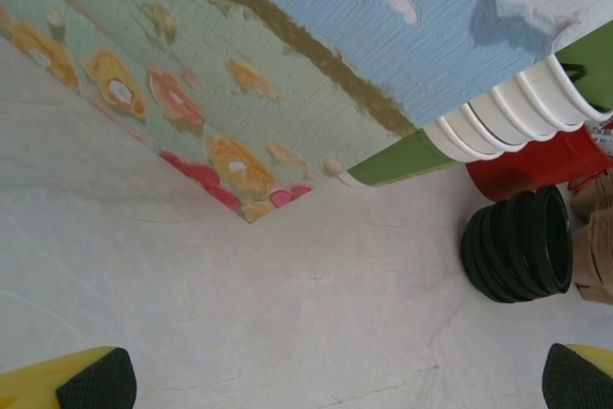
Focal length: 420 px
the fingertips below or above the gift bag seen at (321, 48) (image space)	below
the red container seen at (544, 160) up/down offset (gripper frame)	down: 5.2 cm
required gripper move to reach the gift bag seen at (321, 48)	left: 0.5 cm, up: 5.9 cm and forward: 8.2 cm
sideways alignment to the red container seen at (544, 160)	right: 18.8 cm
